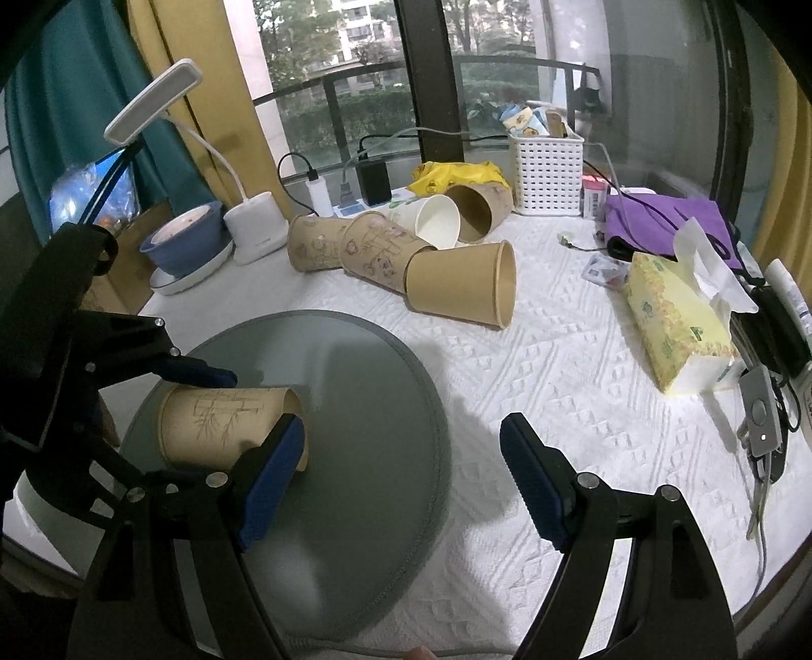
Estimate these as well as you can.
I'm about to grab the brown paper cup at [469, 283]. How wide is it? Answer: 0.055 meters, roughly.
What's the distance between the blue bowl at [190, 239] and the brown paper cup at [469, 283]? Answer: Roughly 0.408 meters in a straight line.
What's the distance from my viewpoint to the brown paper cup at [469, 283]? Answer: 0.219 meters.
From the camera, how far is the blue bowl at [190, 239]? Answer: The camera is 0.373 meters from the blue bowl at [190, 239].
